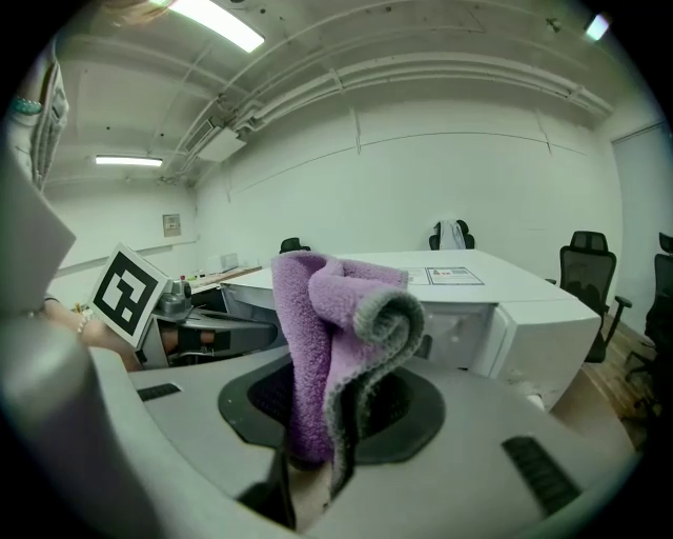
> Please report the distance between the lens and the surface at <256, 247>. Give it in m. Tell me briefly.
Its depth is about 2.55 m.
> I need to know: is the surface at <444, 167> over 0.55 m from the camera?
yes
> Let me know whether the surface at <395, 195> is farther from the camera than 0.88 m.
yes
